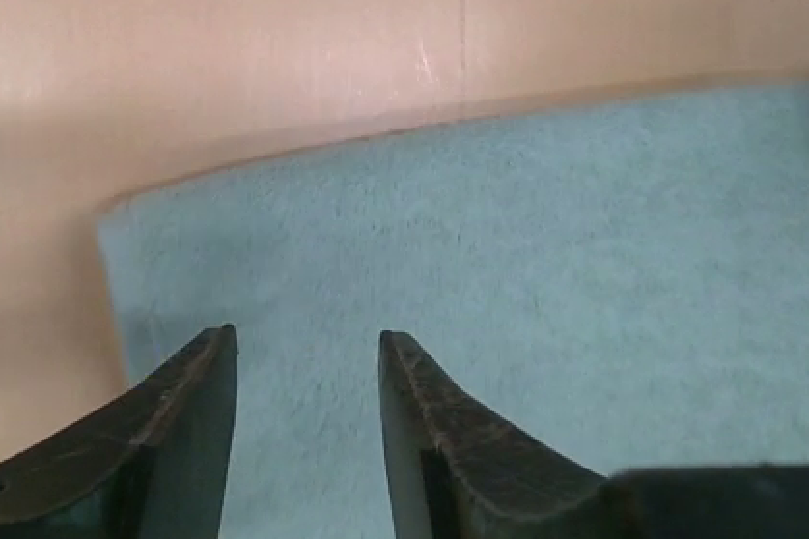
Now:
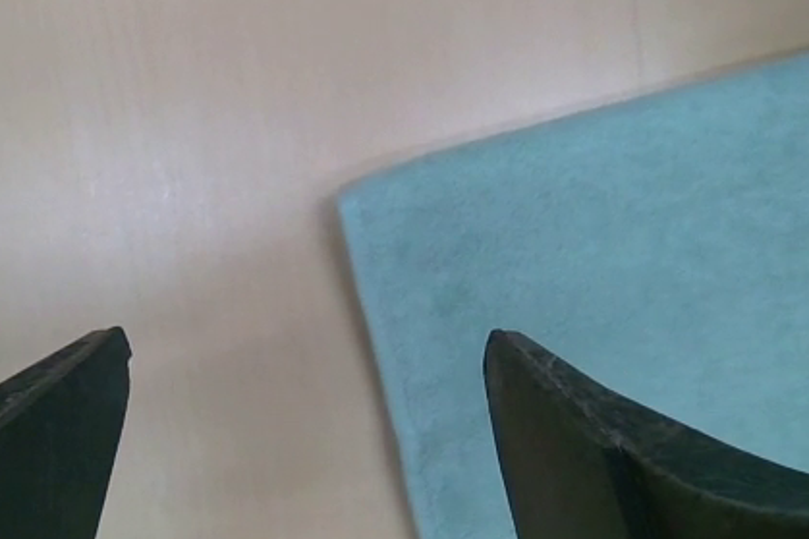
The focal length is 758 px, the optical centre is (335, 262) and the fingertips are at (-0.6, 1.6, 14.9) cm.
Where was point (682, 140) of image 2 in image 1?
[544, 175]
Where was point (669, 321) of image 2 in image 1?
[491, 384]
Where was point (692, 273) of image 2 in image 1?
[524, 330]
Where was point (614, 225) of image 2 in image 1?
[452, 268]
